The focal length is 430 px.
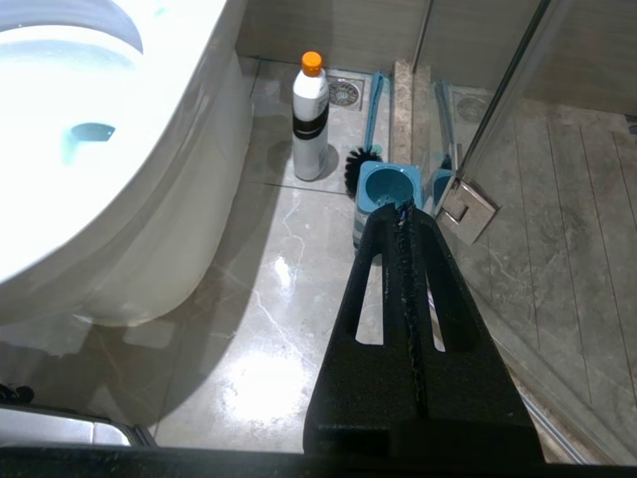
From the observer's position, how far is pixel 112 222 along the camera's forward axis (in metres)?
0.413

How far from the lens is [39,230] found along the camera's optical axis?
37.9cm

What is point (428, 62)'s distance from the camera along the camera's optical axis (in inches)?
34.31

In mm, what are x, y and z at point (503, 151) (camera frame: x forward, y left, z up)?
(424, -192, 91)

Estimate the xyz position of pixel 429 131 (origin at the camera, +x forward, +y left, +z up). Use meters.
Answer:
(0.829, -0.222, 0.214)

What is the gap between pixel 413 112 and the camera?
0.912 m

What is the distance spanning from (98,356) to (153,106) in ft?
1.522

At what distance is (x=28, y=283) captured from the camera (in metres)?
0.376

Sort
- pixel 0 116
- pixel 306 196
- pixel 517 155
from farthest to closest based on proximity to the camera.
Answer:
pixel 306 196
pixel 0 116
pixel 517 155

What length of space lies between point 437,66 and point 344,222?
0.340m

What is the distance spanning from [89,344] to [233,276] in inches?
9.84

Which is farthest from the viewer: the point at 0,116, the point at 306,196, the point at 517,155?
the point at 306,196

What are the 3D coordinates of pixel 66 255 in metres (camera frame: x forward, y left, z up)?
(0.388, 0.217, -0.014)

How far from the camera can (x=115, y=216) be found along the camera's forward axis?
41.1 cm

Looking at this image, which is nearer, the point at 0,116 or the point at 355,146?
the point at 0,116

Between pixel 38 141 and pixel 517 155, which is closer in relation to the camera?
pixel 517 155

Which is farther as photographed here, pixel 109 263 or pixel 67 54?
pixel 67 54

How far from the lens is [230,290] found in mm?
769

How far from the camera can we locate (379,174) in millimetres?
705

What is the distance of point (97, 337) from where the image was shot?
28.76 inches

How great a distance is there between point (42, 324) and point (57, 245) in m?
0.451

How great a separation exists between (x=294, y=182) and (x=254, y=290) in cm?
24.1

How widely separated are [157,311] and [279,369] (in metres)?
0.213
